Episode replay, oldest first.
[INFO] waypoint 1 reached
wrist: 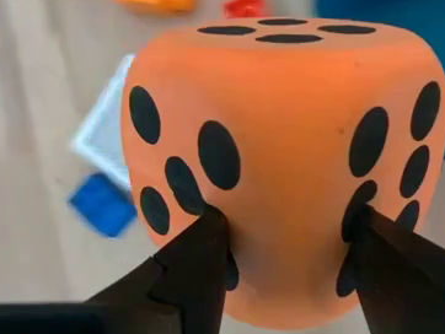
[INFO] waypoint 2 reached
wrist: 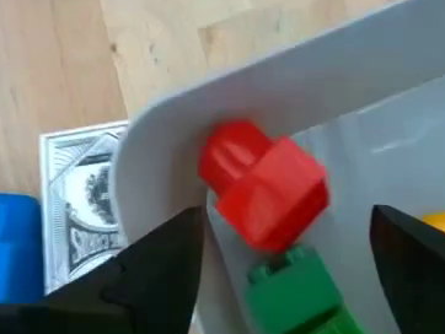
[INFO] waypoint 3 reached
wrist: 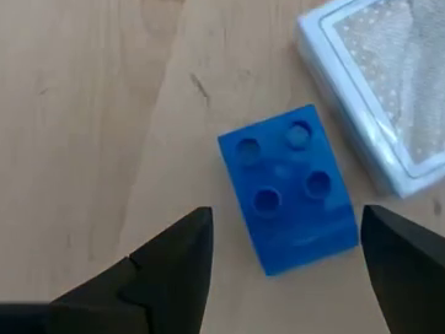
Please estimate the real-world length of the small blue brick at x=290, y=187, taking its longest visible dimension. 4.5 centimeters
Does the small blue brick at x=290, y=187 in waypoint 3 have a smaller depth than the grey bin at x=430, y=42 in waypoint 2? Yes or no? yes
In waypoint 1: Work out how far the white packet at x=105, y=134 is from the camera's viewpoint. 31.4 centimeters
